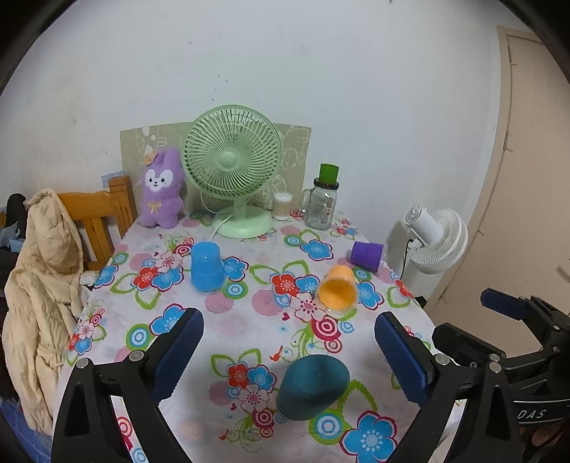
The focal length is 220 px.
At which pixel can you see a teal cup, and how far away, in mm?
(312, 386), 169 mm

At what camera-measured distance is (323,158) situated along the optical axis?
0.667 m

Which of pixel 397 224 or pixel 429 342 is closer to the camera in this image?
pixel 429 342

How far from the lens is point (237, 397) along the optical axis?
0.784 ft

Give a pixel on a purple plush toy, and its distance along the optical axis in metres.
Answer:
(162, 192), 0.512 metres

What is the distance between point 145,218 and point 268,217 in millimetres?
368

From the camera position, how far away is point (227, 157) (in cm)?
40.0

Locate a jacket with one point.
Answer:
(39, 285)

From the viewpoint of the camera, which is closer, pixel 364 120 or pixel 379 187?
pixel 364 120

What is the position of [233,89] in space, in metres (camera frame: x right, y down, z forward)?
(-0.151, -0.447, 0.485)

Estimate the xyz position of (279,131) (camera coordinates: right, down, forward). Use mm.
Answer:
(-23, -350, 588)

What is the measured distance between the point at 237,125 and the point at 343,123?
0.391 meters

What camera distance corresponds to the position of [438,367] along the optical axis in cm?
6.1

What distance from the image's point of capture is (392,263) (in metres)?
1.029

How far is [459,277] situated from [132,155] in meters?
1.700

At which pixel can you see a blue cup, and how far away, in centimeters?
(206, 266), 36.2 centimeters

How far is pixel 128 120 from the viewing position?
0.440 m

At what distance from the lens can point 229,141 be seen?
390mm

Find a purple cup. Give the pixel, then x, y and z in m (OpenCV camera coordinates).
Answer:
[367,255], at (0.183, 0.015, 0.477)

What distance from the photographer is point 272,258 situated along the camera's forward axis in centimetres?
50.7

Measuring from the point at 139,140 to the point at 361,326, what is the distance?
0.754 meters

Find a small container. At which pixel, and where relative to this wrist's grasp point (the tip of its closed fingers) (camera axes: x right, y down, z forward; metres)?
[283,206], offset (-0.013, -0.162, 0.514)

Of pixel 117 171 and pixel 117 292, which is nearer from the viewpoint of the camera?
pixel 117 292
